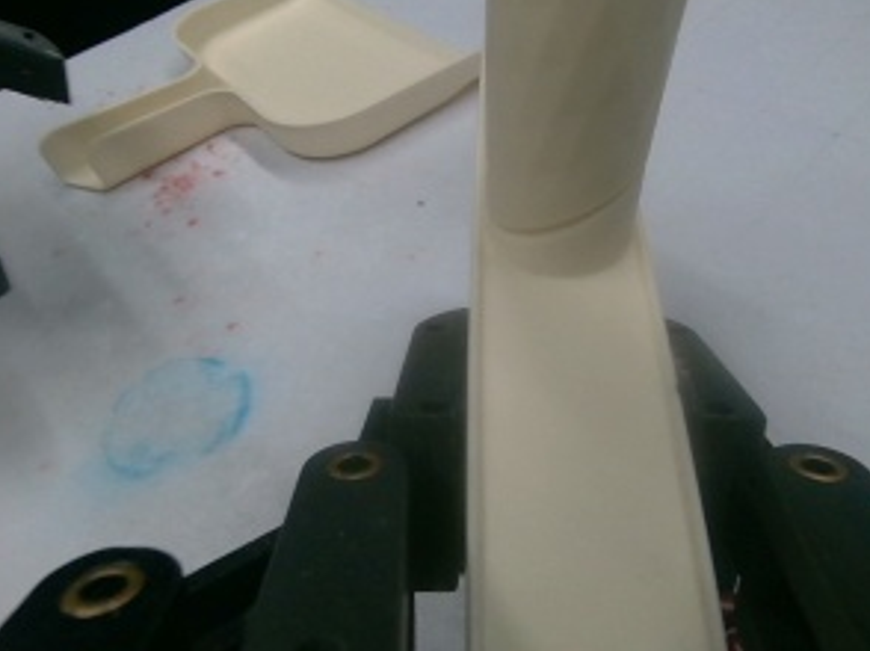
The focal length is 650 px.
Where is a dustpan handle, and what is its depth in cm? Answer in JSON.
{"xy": [137, 131], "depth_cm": 28.2}
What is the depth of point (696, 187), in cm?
23.5
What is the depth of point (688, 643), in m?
0.065
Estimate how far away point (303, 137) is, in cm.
26.9
